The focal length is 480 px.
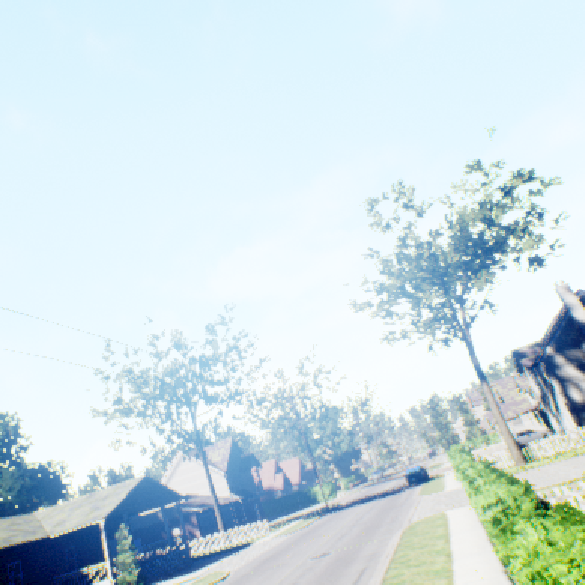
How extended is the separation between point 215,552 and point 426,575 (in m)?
30.4

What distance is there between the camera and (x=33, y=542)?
28532 millimetres

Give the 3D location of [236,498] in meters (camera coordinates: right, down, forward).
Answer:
(-7.15, 25.05, 57.73)

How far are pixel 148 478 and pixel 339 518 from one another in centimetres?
1476

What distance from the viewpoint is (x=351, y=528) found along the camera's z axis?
2862 cm

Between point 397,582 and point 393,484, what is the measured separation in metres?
48.9

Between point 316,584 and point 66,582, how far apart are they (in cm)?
2287

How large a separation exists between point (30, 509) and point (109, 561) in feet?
190

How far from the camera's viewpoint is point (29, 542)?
2685 centimetres

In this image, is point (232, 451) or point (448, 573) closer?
point (448, 573)

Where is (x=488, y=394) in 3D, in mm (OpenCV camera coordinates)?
(14240, 7786, 39077)

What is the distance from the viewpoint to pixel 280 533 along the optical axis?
37.8 metres

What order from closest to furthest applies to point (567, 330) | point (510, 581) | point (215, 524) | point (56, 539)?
1. point (510, 581)
2. point (56, 539)
3. point (567, 330)
4. point (215, 524)

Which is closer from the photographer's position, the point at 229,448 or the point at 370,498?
the point at 370,498

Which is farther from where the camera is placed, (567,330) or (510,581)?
(567,330)

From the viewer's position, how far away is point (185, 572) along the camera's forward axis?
30705 millimetres

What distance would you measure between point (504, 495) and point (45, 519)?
1292 inches

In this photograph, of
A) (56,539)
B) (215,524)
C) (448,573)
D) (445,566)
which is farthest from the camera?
(215,524)

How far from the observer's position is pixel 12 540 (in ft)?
86.5

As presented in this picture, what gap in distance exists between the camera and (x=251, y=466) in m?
66.4

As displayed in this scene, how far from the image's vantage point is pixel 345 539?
25.0 meters

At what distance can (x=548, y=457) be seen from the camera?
36.3 meters

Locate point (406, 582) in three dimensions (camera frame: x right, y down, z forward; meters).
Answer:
(2.81, 7.52, 13.01)
